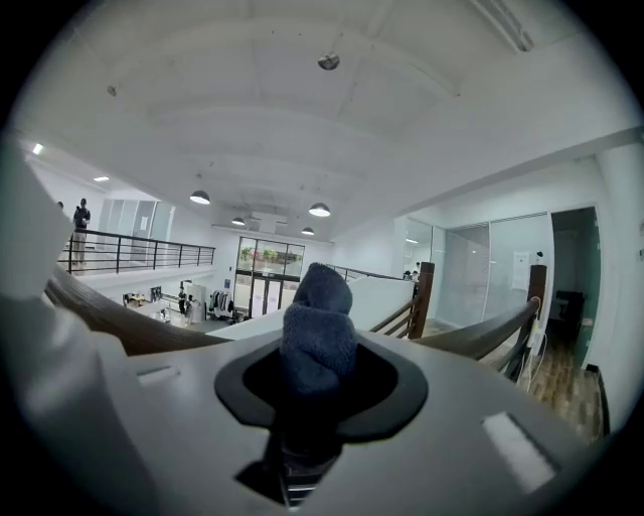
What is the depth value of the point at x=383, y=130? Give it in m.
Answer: 2.24
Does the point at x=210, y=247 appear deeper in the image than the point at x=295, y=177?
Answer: Yes
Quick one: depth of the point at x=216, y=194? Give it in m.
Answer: 4.79
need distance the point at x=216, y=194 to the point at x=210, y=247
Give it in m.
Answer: 2.93
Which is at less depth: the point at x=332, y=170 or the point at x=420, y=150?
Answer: point at x=420, y=150
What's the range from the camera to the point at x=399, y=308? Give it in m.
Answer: 1.80
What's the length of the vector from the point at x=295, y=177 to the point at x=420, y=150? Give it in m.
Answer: 3.22
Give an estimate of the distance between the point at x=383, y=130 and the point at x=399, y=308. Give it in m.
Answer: 3.00
